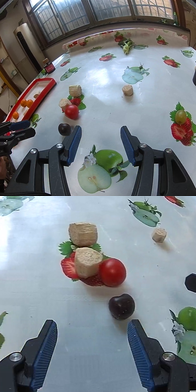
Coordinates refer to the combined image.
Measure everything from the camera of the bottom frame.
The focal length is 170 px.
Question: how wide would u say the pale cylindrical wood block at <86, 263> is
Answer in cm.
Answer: 2.7

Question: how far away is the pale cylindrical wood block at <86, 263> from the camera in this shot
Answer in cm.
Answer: 18.7

